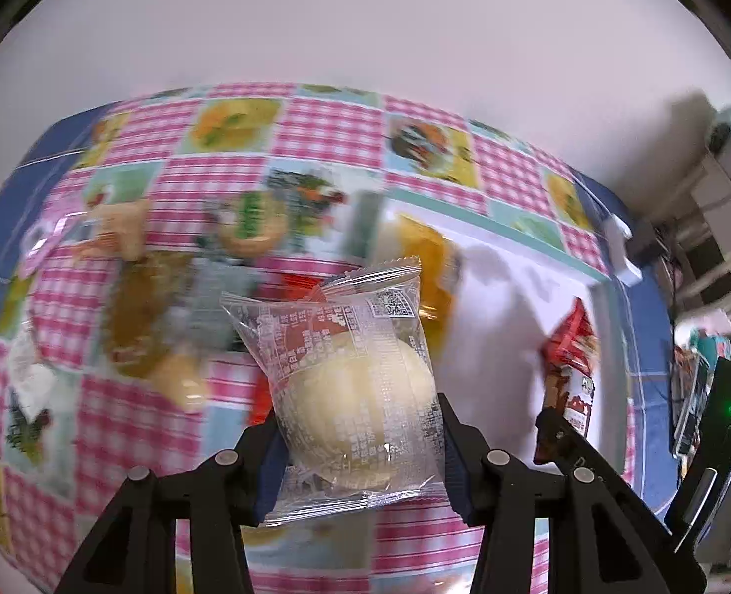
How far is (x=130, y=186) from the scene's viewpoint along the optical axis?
0.825 feet

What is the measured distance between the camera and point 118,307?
198 mm

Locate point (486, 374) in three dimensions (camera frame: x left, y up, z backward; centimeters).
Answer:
(-10.1, -6.3, -23.3)

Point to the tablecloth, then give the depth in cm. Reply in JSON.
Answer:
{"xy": [112, 418], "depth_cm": 16.0}

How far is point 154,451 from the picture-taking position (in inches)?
6.30

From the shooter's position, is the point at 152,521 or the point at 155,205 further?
the point at 155,205

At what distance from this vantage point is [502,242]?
288mm

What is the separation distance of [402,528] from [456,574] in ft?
0.228

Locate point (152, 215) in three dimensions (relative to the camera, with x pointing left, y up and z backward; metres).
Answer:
(0.209, 0.085, -0.240)

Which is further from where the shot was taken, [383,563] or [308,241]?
[308,241]

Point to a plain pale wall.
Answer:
[360,36]

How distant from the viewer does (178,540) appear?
0.435 feet

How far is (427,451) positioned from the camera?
92 millimetres

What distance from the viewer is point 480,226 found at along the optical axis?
280 millimetres

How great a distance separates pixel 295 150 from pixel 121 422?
1.018 ft

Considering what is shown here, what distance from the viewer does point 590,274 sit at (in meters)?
0.294

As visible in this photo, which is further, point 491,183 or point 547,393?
point 491,183

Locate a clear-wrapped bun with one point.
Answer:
(355,378)

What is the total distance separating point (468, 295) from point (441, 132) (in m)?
0.246

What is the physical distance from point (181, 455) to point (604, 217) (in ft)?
2.174
